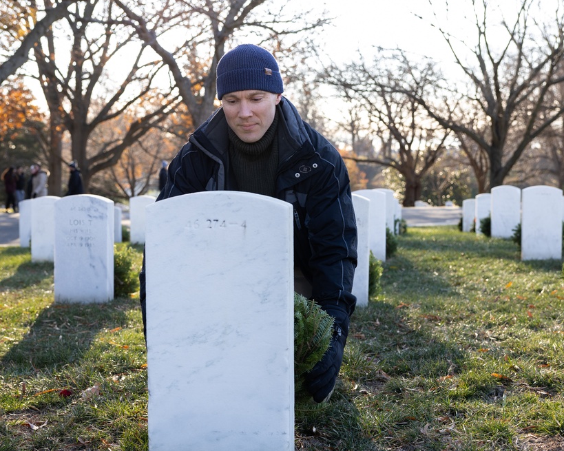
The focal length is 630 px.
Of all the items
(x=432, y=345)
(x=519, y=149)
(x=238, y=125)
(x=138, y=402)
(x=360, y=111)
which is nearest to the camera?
(x=238, y=125)

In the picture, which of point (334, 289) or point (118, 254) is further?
point (118, 254)

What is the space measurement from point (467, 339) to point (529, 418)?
6.03 ft

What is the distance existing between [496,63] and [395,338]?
15741 mm

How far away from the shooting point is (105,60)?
19622 millimetres

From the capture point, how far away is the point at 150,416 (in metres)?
2.77

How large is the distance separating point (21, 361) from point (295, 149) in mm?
3022

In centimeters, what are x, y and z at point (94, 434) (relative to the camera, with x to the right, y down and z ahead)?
(-103, 114, 340)

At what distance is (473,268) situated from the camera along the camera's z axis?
994 centimetres

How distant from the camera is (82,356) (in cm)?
489

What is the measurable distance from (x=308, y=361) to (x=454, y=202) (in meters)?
46.2

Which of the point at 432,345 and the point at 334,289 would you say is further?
the point at 432,345

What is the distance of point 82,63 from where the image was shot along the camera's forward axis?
64.8 feet

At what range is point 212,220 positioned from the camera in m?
2.67

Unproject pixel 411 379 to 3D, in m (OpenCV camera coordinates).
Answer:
(0.90, 1.07, 4.40)

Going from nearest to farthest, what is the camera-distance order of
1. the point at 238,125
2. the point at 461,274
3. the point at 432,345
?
the point at 238,125, the point at 432,345, the point at 461,274

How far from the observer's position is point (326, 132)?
129 ft

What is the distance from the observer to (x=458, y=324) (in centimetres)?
599

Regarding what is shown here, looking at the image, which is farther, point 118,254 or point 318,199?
point 118,254

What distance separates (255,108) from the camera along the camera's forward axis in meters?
3.19

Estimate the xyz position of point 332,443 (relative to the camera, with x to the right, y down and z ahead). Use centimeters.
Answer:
(27, 115, 333)

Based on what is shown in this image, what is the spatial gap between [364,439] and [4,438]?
1.91m

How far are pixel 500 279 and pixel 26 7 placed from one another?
418 inches
